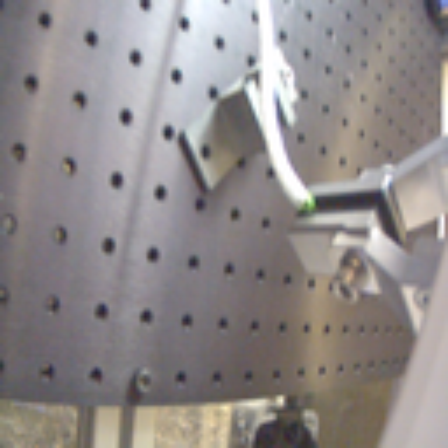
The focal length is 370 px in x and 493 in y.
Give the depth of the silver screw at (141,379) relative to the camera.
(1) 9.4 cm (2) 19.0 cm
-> (2) 19.0 cm
